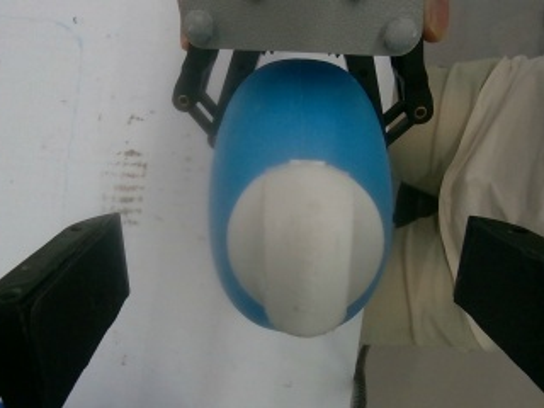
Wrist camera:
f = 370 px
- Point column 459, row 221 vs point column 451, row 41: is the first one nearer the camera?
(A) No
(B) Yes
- (B)
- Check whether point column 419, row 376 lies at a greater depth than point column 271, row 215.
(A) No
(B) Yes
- (B)
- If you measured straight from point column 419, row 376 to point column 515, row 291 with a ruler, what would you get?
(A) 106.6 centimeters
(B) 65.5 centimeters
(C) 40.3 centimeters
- (A)
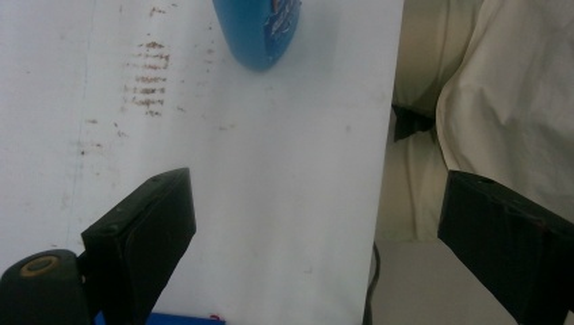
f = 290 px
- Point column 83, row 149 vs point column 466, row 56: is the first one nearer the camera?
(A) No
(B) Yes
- (B)
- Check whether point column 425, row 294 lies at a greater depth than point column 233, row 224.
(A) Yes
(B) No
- (A)
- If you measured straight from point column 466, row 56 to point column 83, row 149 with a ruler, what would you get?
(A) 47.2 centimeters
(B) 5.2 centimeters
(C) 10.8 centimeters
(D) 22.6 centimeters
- (A)
